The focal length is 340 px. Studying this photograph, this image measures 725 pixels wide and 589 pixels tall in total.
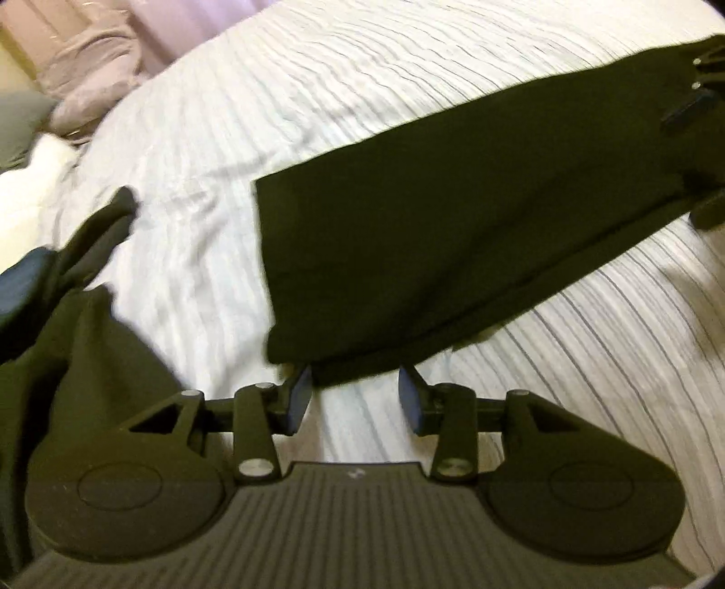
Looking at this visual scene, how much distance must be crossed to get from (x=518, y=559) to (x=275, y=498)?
0.045 m

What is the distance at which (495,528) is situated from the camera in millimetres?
45

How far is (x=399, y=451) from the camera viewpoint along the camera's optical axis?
136 millimetres

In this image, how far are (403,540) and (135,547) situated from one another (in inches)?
1.80

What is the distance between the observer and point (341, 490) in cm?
5.8

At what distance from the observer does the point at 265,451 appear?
7.1 centimetres

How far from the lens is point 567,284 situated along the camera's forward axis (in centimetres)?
14.6

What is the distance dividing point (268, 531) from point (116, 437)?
0.151 feet

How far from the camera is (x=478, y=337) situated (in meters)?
0.149

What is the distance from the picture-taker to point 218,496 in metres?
0.052

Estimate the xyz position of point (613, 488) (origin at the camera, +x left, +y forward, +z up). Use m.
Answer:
(-0.051, 0.046, -0.038)

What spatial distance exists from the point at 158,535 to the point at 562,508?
7.3 cm

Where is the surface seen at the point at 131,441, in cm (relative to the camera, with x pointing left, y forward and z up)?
(5.4, 6.1, -3.3)

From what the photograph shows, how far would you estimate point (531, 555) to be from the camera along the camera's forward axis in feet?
0.123

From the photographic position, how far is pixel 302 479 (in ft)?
0.201

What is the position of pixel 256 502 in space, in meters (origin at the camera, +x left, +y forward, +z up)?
(0.020, 0.053, -0.037)

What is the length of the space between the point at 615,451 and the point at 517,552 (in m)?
0.038

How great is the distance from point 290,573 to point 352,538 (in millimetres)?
12
